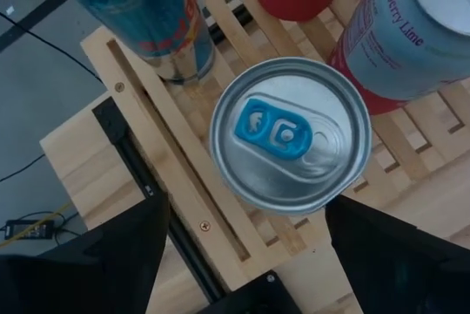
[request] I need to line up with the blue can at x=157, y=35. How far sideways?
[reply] left 4.8 centimeters
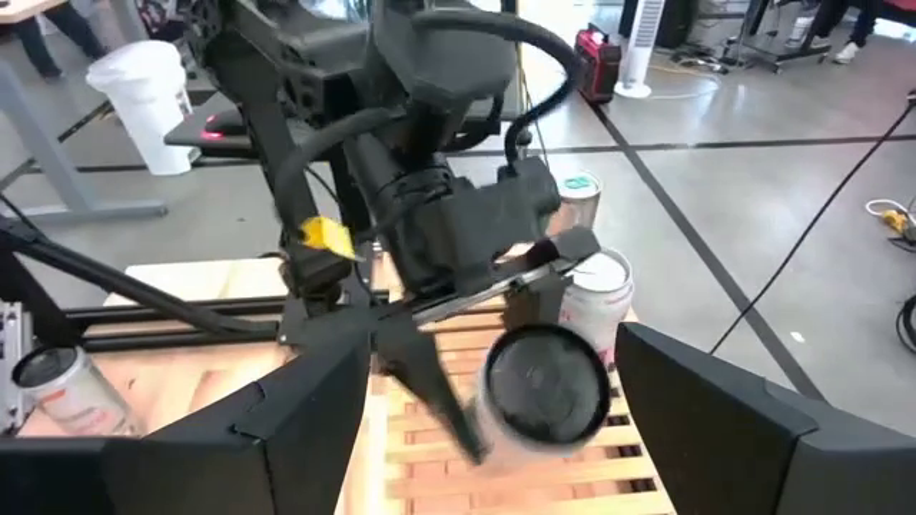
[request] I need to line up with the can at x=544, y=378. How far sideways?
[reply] right 2.8 centimeters
